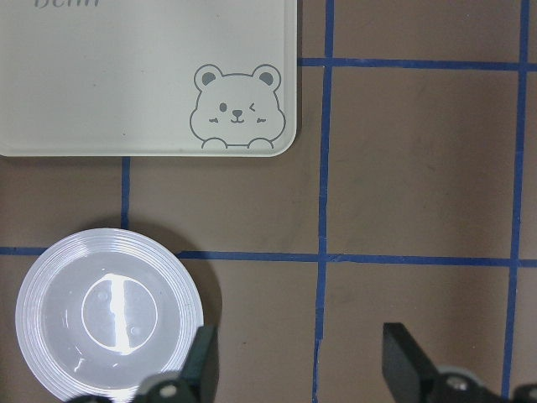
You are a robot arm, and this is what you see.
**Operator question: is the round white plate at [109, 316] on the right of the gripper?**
Nope.

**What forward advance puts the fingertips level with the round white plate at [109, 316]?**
30.9 centimeters.

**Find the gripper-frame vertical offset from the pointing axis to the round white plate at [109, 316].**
Down 11.9 centimeters.

